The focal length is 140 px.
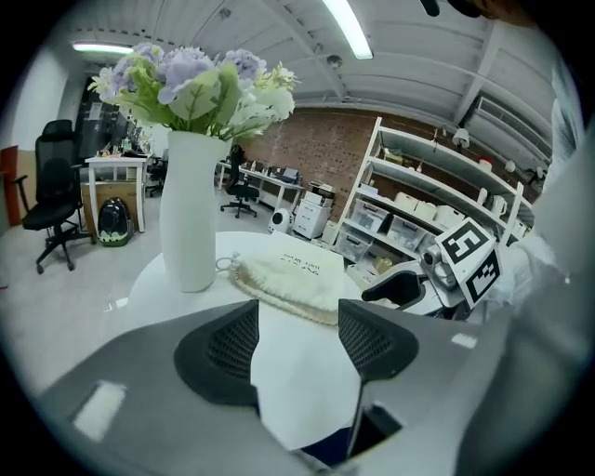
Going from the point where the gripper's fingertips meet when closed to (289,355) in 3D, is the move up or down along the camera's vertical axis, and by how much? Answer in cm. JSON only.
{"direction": "down", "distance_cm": 11.7}

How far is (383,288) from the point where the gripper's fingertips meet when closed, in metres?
0.155

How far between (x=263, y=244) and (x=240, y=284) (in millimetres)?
179

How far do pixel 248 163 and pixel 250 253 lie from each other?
3707 millimetres

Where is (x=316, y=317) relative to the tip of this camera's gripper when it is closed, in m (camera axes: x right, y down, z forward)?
(0.020, 0.095, 0.120)

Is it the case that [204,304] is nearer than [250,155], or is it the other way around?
[204,304]

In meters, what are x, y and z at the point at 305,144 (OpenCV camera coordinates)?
(0.094, -1.866, 2.628)

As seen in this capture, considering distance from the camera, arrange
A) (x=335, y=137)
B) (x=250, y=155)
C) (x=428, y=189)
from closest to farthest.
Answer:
(x=428, y=189) → (x=335, y=137) → (x=250, y=155)

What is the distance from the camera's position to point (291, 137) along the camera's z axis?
277.6 cm

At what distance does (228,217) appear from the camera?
2126 mm

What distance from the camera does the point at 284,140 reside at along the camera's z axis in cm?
289.7

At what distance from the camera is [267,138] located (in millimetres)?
3148

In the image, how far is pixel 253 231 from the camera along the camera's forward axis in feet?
6.480

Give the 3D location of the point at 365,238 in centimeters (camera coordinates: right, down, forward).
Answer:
(85.4, 5.0, 175.9)

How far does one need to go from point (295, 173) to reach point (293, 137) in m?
1.041

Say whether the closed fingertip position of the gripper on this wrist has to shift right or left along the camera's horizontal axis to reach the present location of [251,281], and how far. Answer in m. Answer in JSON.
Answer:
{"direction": "left", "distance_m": 0.103}

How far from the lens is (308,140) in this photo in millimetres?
2582

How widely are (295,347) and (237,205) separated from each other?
101.23 inches

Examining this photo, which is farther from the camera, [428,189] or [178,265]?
[428,189]

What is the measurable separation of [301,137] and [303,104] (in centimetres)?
74.6

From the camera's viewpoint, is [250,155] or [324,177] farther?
[250,155]

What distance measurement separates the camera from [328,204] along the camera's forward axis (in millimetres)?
2240

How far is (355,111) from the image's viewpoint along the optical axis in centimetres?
198.1

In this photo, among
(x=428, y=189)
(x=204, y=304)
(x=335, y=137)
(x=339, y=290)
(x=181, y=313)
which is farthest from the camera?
(x=335, y=137)

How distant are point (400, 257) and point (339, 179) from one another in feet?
5.391

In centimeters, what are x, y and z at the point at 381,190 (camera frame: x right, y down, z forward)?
(125.2, -69.3, 196.5)

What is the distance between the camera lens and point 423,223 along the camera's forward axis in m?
1.609
